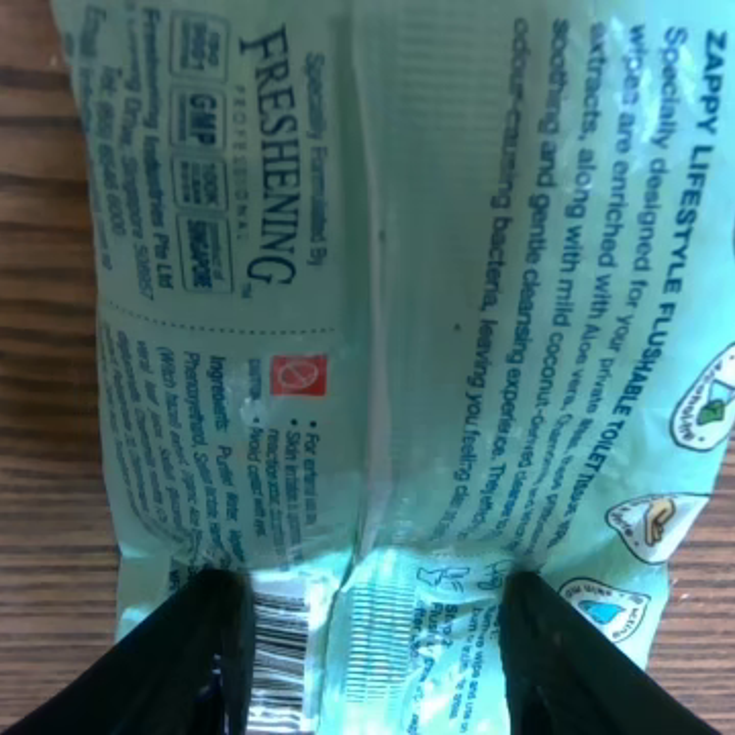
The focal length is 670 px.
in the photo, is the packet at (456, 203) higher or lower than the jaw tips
higher
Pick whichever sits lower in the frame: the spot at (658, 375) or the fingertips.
the fingertips
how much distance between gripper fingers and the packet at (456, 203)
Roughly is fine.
about 0.06 meters
